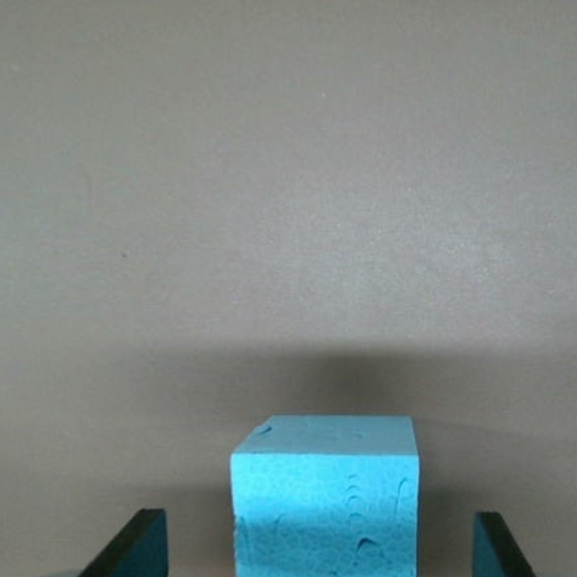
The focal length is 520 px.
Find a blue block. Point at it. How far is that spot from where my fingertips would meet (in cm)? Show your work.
Where the fingertips would meet: pixel (322, 523), depth ≈ 16.4 cm
Blue block: pixel (325, 487), depth ≈ 15.9 cm
Ahead = object depth − fingertip depth = 15.9 − 16.4 = -0.5 cm
Right of the fingertips ≈ 0.1 cm
Down from the fingertips ≈ -1.3 cm
Total distance = √(ahead² + right² + down²) = √((-0.5)² + 0.1² + (-1.3)²) = 1.4 cm
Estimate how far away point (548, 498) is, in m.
0.216
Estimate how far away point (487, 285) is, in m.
0.214
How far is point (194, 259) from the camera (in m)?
0.218
